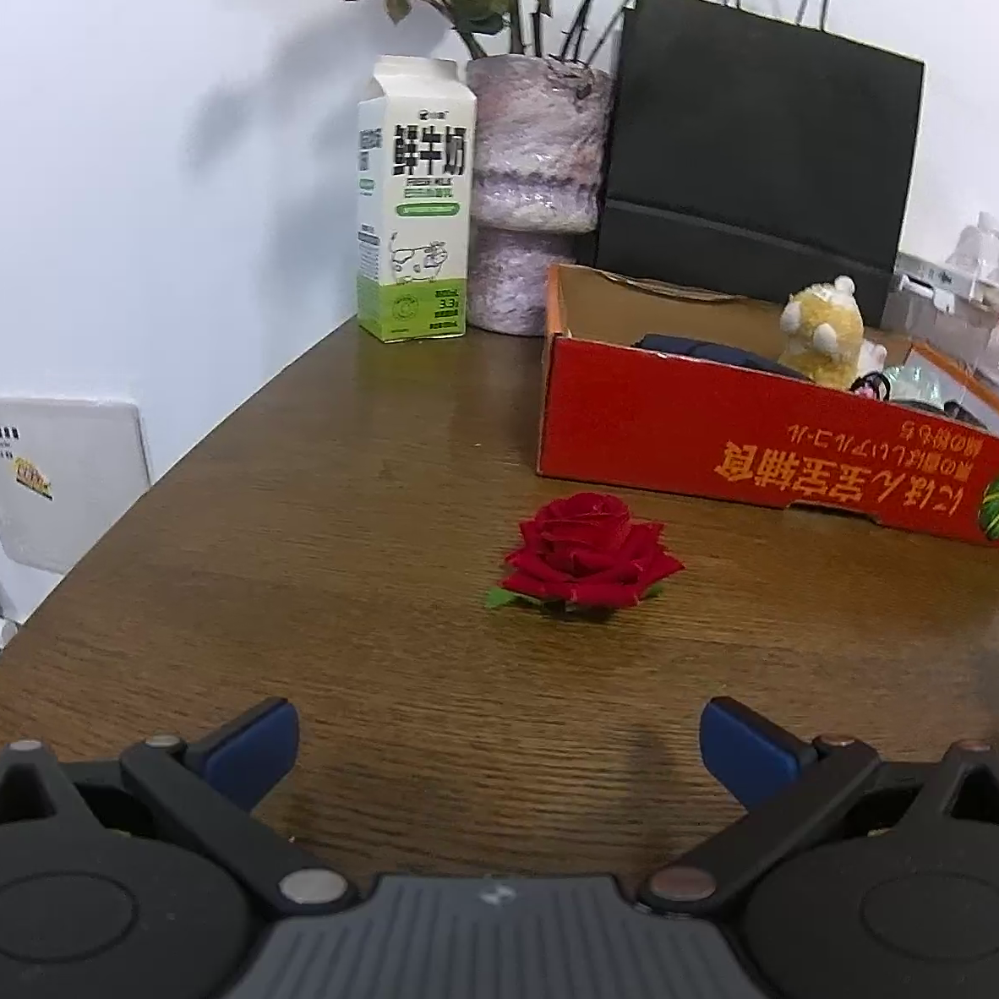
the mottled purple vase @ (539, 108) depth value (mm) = 393
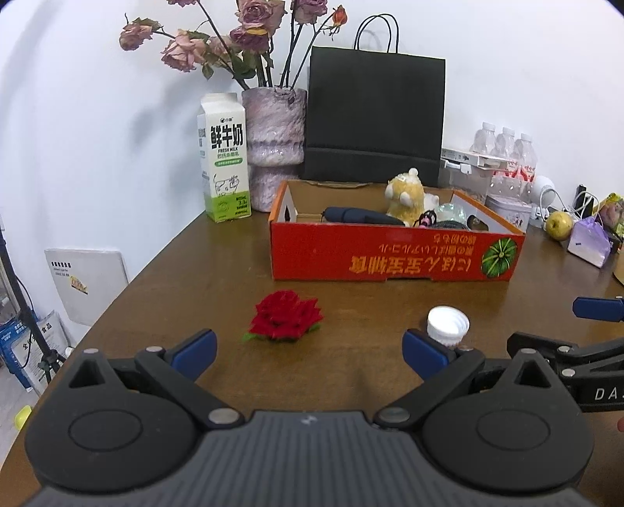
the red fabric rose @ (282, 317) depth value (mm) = 225
